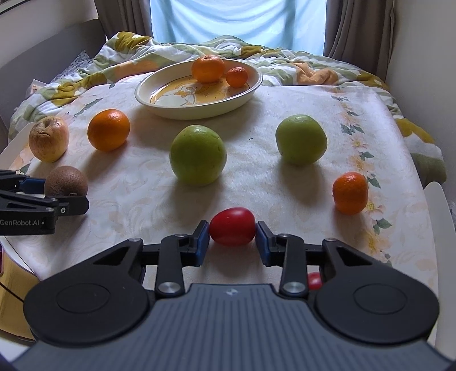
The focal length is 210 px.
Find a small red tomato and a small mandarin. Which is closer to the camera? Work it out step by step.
Small red tomato: pixel (232, 230), depth ≈ 12.9 cm
Small mandarin: pixel (350, 193), depth ≈ 15.6 cm
Depths: 12.9 < 15.6
Answer: small red tomato
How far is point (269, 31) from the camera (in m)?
1.222
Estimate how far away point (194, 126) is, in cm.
18.5
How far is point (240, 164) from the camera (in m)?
0.216
